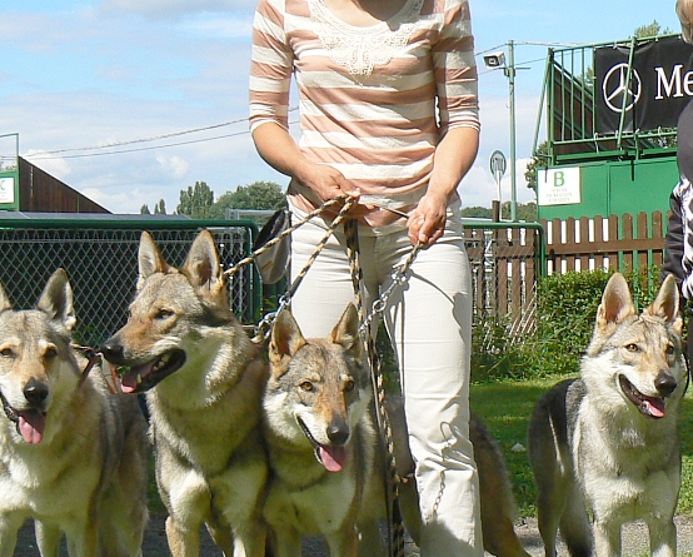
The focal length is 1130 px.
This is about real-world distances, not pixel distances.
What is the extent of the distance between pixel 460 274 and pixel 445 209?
263mm

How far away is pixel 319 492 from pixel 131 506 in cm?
123

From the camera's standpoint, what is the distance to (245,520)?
3.99 metres

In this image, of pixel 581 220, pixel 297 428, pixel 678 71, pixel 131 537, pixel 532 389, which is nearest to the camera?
pixel 297 428

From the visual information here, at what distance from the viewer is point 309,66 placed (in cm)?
410

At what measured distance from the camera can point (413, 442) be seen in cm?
409

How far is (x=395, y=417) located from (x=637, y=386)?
0.93 meters

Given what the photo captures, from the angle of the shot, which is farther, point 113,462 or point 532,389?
point 532,389

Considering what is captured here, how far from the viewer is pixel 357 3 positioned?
411cm

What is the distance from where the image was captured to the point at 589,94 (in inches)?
822

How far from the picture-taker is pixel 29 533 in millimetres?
6803

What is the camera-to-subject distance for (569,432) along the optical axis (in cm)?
474

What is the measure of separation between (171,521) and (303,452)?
540mm

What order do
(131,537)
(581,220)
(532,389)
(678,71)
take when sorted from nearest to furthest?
(131,537) → (532,389) → (581,220) → (678,71)

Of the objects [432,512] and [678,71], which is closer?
[432,512]

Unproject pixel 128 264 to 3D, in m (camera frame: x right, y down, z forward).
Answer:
(-2.03, -0.13, 10.50)

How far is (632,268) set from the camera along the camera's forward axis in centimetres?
1540

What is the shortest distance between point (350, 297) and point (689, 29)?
167 centimetres

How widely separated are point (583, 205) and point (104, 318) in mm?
12238

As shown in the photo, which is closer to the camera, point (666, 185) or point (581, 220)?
point (581, 220)

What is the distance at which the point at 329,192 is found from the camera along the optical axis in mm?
4028

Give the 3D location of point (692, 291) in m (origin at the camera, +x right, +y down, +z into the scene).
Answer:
(1.37, 0.05, 4.47)

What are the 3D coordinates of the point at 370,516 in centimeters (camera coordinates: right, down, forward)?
(9, 92, 436)
